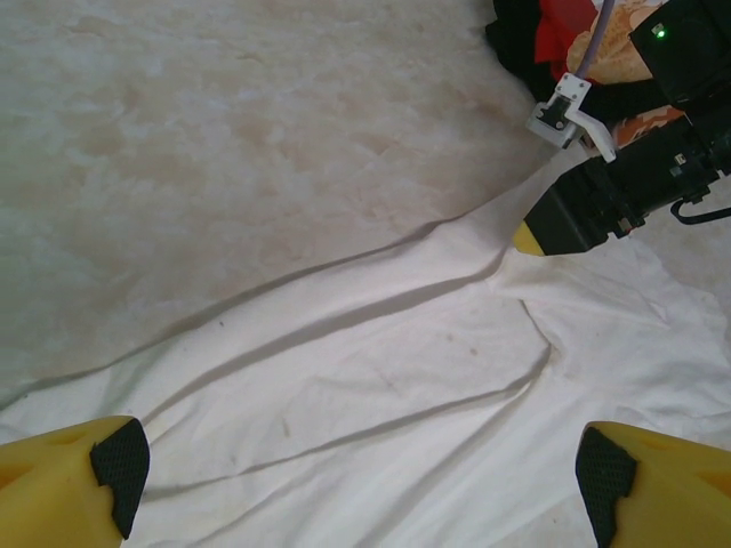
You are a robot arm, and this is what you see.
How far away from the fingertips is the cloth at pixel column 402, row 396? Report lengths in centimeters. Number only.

27.9

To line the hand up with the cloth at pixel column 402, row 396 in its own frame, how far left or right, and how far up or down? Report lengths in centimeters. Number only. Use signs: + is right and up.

[3.4, -17.4]

